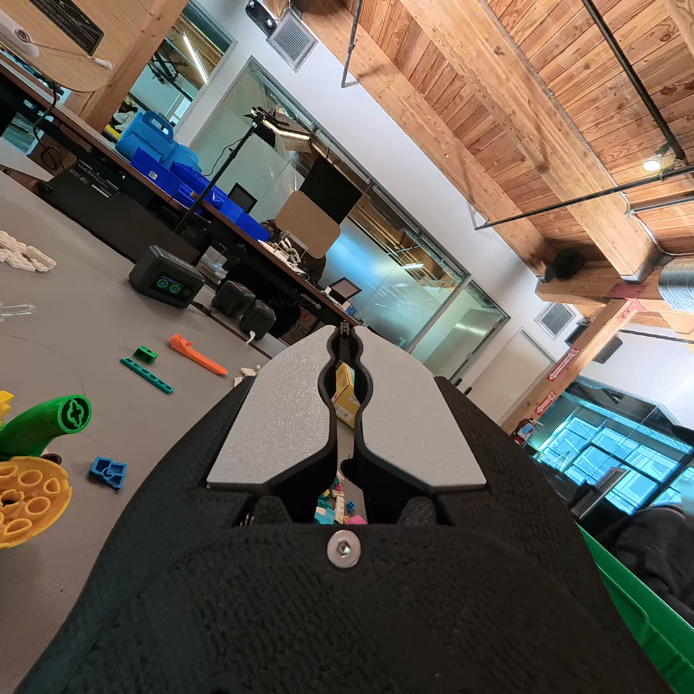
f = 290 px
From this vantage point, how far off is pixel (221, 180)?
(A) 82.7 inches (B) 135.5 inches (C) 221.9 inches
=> (B) 135.5 inches
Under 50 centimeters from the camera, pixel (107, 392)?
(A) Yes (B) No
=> (A) Yes
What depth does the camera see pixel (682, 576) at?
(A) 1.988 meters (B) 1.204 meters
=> (B) 1.204 meters
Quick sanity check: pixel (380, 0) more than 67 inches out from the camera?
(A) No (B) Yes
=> (B) Yes
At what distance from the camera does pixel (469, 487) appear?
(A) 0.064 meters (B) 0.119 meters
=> (A) 0.064 meters
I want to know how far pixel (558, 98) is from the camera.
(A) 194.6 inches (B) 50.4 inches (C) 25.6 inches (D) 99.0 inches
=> (D) 99.0 inches
